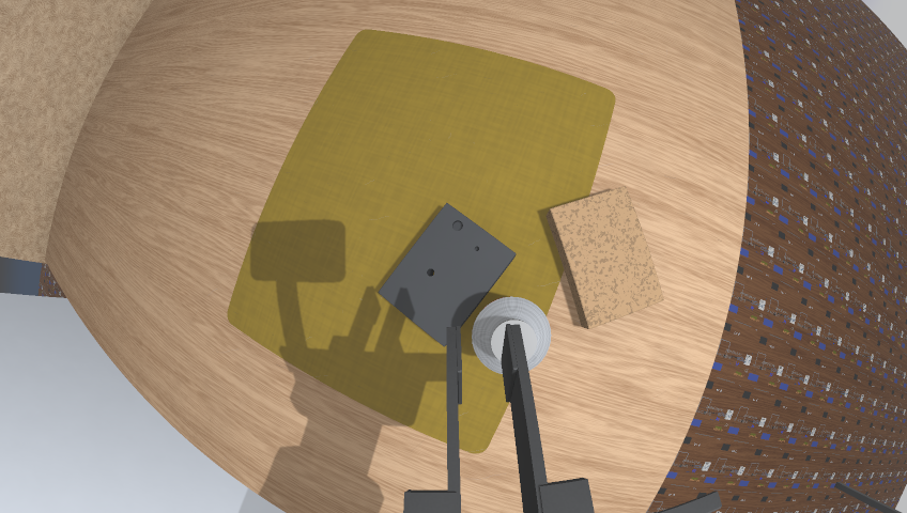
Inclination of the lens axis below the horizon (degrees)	80
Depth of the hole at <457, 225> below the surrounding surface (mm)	6
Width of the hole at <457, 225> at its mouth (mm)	10
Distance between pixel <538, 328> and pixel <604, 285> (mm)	104
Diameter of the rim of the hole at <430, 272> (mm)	7
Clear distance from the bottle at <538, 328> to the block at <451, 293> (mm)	7
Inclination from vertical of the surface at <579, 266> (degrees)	90
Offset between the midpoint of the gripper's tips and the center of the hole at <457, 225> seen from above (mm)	91
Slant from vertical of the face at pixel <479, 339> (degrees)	35
